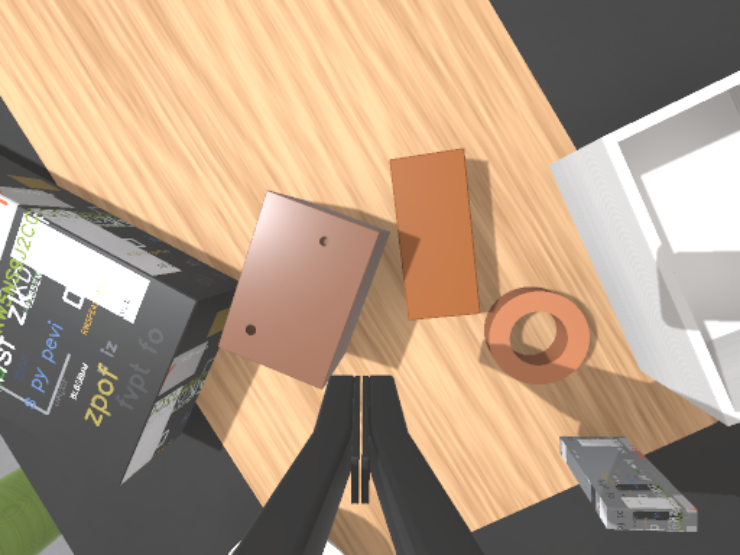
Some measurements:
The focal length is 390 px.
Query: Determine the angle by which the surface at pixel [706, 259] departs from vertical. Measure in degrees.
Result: 90
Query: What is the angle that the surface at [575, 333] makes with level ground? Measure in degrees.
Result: 1
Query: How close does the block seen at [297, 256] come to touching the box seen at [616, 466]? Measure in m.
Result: 0.147
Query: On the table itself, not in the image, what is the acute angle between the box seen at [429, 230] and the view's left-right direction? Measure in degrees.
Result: 83
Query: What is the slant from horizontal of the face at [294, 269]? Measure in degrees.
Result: 0
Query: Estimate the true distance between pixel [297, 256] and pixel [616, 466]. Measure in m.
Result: 0.208
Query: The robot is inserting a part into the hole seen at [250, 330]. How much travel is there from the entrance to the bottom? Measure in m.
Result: 0.006
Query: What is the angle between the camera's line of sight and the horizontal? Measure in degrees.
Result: 80
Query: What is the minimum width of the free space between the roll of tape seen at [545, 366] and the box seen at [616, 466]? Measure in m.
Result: 0.044
